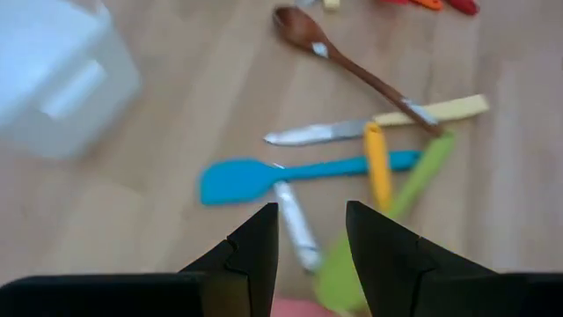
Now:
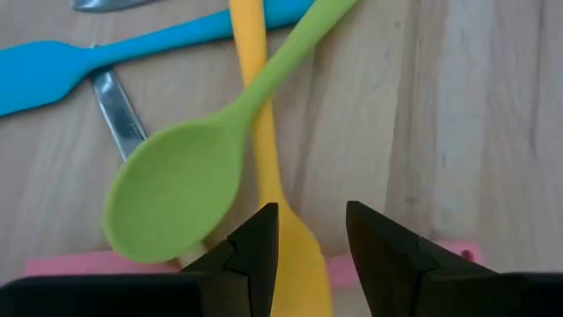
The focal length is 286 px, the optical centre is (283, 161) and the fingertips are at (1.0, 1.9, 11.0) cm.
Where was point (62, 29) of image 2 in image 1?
[258, 153]
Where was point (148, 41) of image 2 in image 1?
[311, 169]
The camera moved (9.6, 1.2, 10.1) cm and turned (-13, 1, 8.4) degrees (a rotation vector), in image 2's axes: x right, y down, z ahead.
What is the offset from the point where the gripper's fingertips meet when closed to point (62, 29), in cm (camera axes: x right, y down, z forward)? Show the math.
Match in image 1: (258, 153)
Lens distortion: small
Corrected for the turn = (258, 153) rotated by (13, -1, -8.4) degrees = (246, 91)
Parallax in x = 246 − 62 = 184 px
Pixels from centre = 246 − 283 = -37 px
Depth = (focal length × move right − pixels from centre × move ahead) ÷ parallax = (286 × 9.6 − (-37) × 10.1) ÷ 184 = (2745.6 − (-373.7)) ÷ 184 = 3119.3 ÷ 184 = 17.0 cm
Right of the camera ≈ -13.3 cm
Down from the camera ≈ -7.9 cm
Offset = (right, down, depth) − fingertips = (-13.3, -7.9, 17.0) − (1.0, 1.9, 11.0) = (-14.3, -9.8, 6.0) cm
Between the fingers? no
